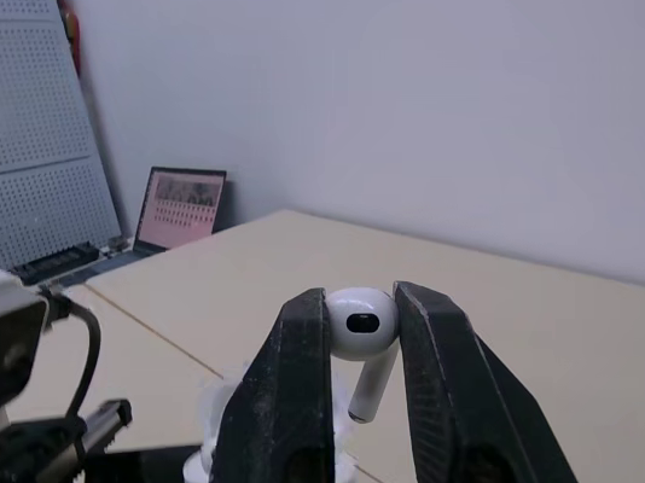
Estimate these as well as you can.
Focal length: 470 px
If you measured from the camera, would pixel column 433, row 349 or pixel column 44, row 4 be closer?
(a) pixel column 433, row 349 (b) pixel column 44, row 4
a
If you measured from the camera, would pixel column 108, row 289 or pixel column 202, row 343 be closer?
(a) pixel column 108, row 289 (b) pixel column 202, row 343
b
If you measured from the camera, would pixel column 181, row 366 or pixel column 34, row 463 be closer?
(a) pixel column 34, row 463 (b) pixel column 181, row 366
a
